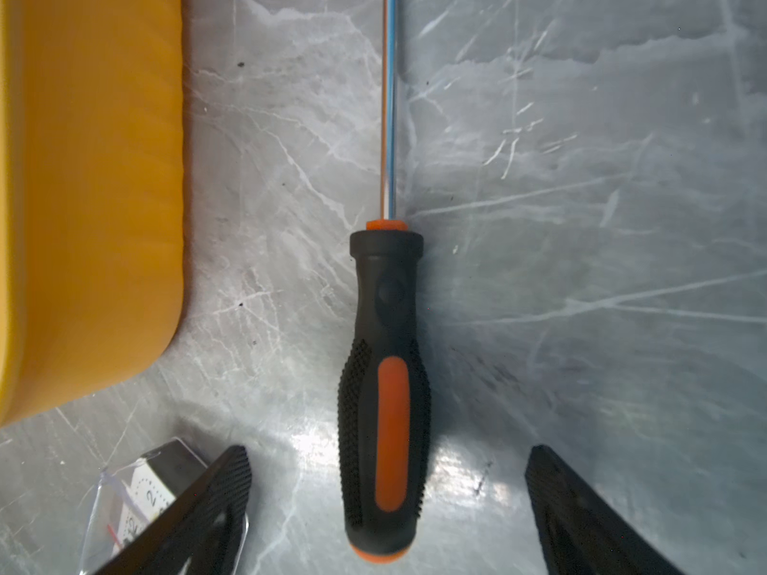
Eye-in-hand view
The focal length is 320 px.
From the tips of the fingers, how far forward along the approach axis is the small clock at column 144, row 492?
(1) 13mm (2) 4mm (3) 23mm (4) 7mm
3
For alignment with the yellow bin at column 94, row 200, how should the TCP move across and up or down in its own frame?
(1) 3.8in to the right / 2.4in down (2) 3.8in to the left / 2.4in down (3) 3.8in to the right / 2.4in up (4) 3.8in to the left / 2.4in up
4
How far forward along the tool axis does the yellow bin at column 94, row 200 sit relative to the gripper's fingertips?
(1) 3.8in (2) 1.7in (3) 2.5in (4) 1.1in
2
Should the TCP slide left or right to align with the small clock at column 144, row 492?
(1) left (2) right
1
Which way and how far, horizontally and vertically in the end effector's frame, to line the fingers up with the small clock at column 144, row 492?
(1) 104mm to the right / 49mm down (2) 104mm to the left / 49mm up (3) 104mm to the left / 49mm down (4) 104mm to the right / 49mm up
3
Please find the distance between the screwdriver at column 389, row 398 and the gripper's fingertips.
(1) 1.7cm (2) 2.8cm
1
